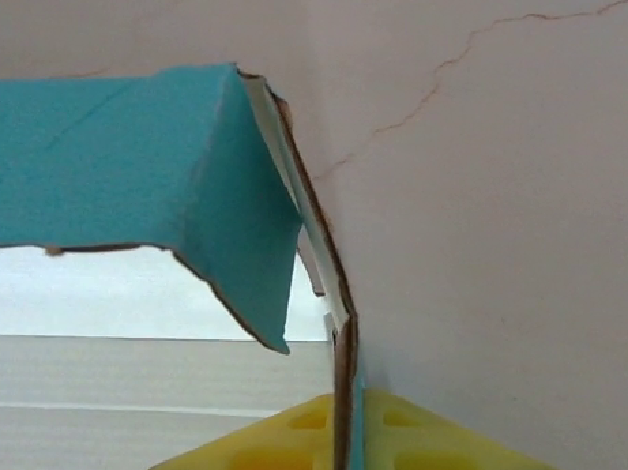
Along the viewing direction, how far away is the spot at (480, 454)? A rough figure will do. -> 70 millimeters
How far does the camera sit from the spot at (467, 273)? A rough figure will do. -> 178 millimeters
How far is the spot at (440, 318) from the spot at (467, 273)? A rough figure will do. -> 18 millimeters
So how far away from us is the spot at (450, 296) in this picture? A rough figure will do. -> 177 millimeters
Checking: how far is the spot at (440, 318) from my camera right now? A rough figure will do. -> 175 millimeters
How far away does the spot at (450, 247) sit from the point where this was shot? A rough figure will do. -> 182 millimeters
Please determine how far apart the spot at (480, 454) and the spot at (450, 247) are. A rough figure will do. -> 118 millimeters
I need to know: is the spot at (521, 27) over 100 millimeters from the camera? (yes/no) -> yes
